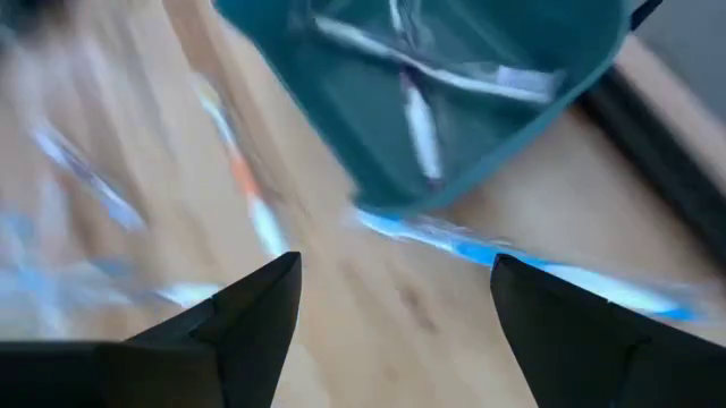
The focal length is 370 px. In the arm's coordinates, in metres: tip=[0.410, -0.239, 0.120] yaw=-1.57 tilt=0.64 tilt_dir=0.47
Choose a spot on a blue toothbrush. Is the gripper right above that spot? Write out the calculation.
Blue toothbrush: at (477, 249)
Where the gripper would land: (445, 275)
Error right in the picture ≈ 0.019 m
Error up in the picture ≈ 0.016 m
Picture right, in the arm's axes = (cos(yaw), sin(yaw)) = (cos(-1.57), sin(-1.57)) = (0.001, -1.000)
Picture up, in the arm's axes = (-sin(yaw), cos(yaw)) = (1.000, 0.001)
Move = error right * picture right + error up * picture up = 0.019 * (0.001, -1.000) + 0.016 * (1.000, 0.001) = (0.016, -0.019) m
New position = tip + move = (0.410, -0.239) + (0.016, -0.019) = (0.426, -0.258) m
Distance to move = sqrt(0.016^2 + (-0.019)^2) = 0.025 m
Lined up (within 0.02 m)? 0.025 >= 0.02, so no
